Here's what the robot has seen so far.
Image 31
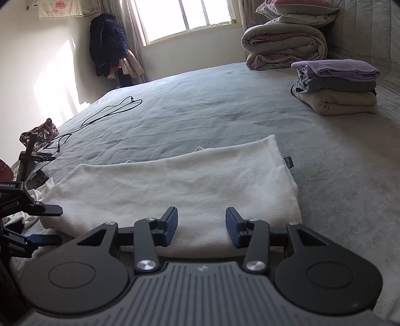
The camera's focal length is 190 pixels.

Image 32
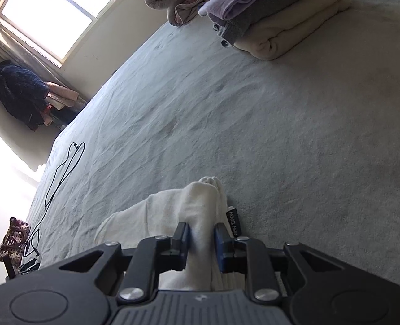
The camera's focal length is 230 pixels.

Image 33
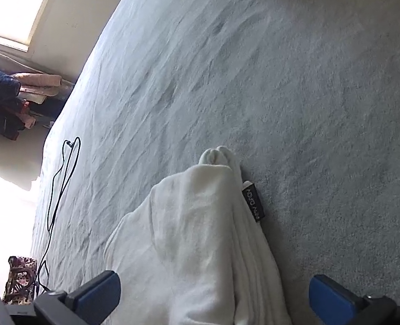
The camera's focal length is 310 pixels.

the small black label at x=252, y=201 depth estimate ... 0.191m
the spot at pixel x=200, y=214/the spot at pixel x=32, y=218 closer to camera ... the spot at pixel x=200, y=214
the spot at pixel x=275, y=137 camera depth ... 0.204m
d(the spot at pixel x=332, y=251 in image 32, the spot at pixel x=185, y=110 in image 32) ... 0.308m
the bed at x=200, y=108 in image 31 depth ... 0.516m
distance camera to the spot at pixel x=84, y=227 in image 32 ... 0.416m
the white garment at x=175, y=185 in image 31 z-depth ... 0.202m
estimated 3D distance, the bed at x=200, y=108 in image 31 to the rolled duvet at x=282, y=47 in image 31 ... 0.699m
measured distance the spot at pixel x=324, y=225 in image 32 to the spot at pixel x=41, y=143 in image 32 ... 2.843m
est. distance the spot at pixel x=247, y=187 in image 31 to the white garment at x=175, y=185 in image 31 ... 0.078m
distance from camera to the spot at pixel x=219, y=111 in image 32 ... 0.308m
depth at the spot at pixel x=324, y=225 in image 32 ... 0.140m
